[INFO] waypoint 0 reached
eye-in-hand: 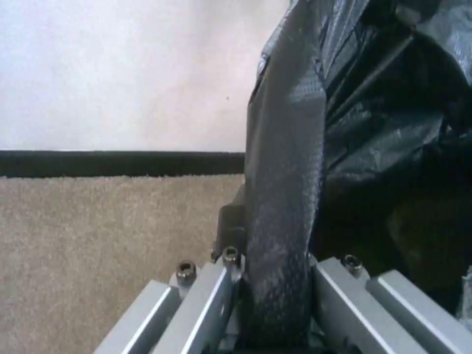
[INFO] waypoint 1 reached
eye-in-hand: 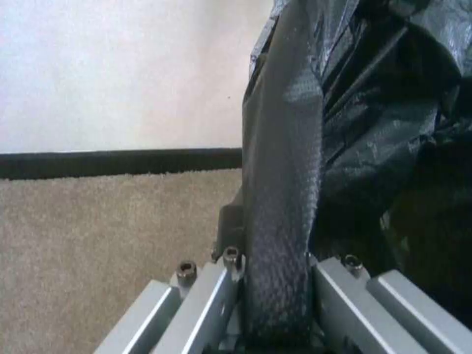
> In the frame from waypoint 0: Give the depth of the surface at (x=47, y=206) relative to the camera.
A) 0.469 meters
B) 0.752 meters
A) 0.469 meters
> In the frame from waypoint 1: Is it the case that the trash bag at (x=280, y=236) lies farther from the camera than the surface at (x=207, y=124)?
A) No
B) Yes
A) No
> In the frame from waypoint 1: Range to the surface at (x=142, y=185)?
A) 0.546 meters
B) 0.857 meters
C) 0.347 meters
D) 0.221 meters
A) 0.546 meters
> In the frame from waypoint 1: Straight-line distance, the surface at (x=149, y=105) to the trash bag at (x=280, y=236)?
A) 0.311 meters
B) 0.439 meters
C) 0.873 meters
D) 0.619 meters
B) 0.439 meters
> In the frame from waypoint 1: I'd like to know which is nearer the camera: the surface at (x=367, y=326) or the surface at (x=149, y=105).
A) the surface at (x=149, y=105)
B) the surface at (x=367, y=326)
B) the surface at (x=367, y=326)
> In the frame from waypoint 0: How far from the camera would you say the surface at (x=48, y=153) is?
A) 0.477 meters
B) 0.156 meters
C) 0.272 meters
A) 0.477 meters
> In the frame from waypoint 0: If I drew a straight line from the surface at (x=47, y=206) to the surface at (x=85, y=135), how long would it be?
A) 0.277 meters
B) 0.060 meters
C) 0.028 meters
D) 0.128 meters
D) 0.128 meters
